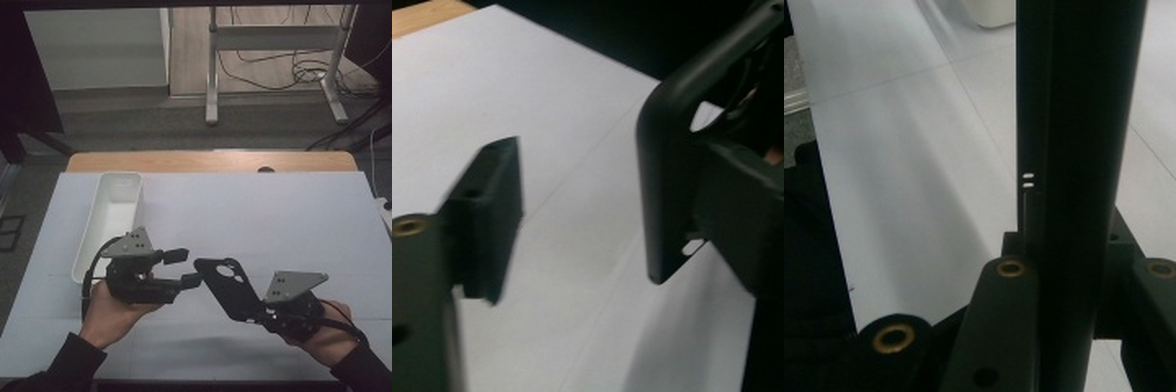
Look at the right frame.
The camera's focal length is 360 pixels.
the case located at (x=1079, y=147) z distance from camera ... 5.7 centimeters.
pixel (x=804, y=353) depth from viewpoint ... 19.8 centimeters.
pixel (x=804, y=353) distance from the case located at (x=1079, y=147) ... 19.9 centimeters.
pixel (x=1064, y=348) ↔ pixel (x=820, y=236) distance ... 23.7 centimeters.
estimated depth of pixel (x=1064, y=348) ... 7.8 centimeters.
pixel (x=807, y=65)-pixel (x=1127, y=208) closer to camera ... Pixel (x=1127, y=208).
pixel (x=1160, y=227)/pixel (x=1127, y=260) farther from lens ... Pixel (x=1160, y=227).
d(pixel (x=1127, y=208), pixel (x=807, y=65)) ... 26.8 centimeters.
